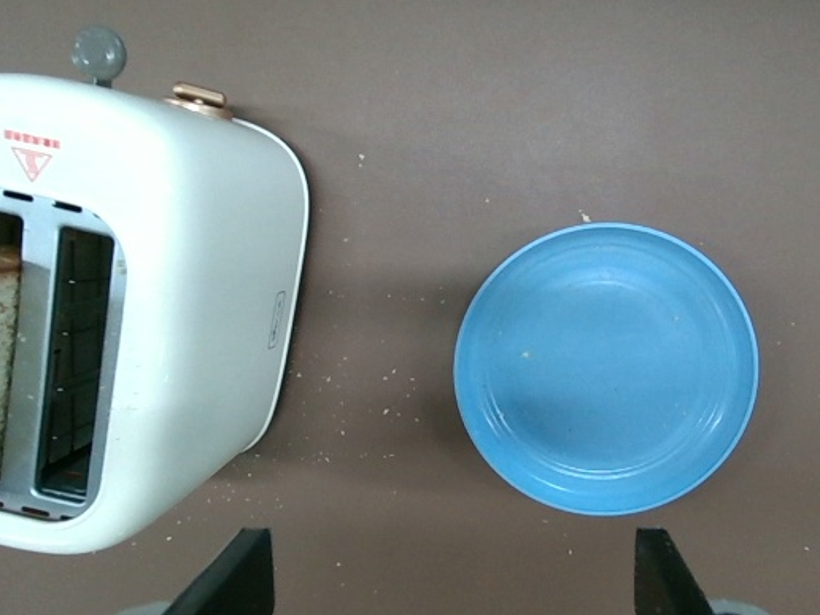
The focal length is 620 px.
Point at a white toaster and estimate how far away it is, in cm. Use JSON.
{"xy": [151, 215], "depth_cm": 26.5}
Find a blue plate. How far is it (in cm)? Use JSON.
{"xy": [607, 350], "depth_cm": 42.1}
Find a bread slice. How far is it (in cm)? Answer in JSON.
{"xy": [0, 261], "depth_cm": 26.8}
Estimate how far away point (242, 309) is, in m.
0.337
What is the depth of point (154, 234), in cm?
26.7
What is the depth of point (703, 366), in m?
0.416
